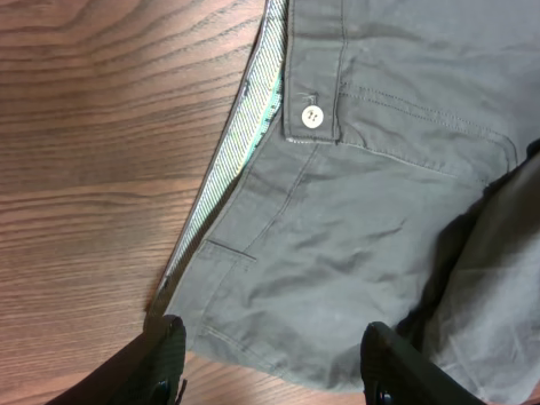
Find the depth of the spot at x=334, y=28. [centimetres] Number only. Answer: 24.9
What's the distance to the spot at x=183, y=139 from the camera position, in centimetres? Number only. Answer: 25.5
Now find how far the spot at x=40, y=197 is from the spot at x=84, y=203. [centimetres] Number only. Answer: 2.7
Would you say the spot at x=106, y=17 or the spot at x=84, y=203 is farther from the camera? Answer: spot at x=84, y=203
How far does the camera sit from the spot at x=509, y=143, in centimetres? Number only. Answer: 31.1
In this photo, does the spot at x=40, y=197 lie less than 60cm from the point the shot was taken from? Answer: Yes
